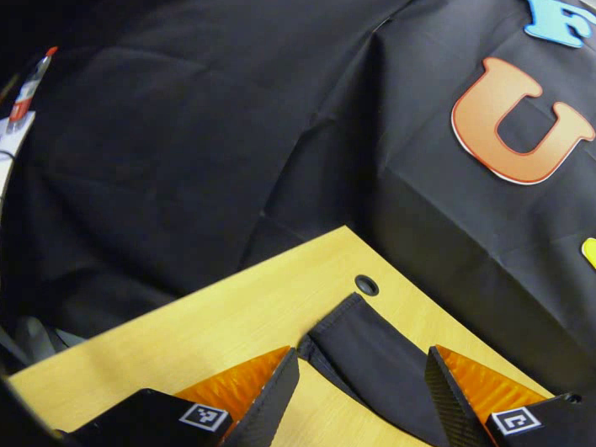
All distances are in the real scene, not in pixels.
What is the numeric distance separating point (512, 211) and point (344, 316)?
0.418 m

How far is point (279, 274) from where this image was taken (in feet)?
1.274

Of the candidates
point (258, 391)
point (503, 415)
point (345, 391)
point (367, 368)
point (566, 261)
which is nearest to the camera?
point (503, 415)

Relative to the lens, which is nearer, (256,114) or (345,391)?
(345,391)

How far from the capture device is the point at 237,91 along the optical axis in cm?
49.4

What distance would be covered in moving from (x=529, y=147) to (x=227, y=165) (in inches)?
26.07

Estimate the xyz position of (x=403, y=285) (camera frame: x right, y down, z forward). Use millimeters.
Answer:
(223, 152, 529)

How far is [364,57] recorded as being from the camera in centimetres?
52.6

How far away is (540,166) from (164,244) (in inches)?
35.39

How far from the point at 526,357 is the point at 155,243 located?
101.8 cm

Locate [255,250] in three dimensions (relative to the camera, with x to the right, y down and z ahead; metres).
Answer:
(-0.125, 0.085, 0.772)

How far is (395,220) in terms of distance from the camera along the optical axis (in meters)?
0.571

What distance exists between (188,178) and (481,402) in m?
0.636

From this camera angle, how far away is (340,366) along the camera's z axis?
26.7 cm

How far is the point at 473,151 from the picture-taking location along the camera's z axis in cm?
45.4

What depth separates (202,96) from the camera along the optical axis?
46.9cm

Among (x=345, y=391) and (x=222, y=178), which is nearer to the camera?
(x=345, y=391)

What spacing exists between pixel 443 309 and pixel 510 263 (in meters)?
0.198

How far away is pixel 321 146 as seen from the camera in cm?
64.2

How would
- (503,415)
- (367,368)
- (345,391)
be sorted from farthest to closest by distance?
(367,368) → (345,391) → (503,415)

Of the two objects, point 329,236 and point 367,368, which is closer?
point 367,368

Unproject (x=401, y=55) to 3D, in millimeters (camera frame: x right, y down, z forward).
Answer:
(201, -455, 479)

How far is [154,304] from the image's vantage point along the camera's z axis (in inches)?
27.02
